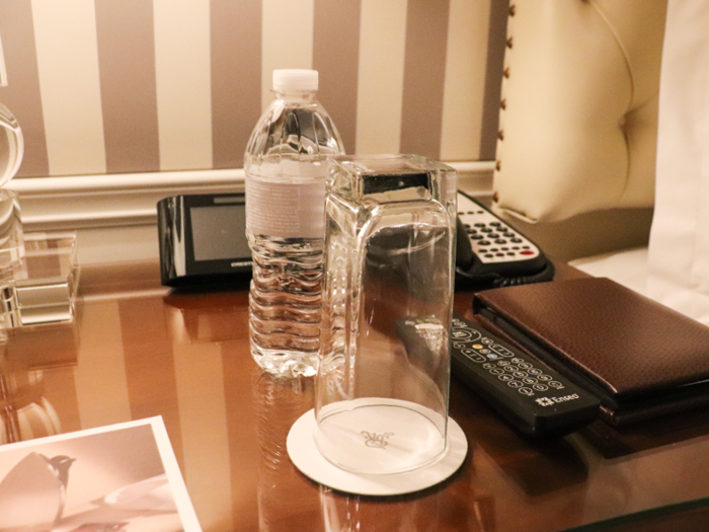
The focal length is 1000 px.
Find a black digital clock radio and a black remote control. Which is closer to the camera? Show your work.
Black digital clock radio: pixel (203, 239), depth ≈ 77.7 cm
Black remote control: pixel (518, 383), depth ≈ 56.7 cm
Depths: 56.7 < 77.7
Closer: black remote control
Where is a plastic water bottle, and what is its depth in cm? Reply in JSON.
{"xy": [287, 222], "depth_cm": 59.3}
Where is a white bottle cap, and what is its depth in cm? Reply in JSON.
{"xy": [295, 79], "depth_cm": 59.4}
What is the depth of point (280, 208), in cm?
59.1
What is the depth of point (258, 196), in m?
0.60
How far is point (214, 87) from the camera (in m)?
0.88
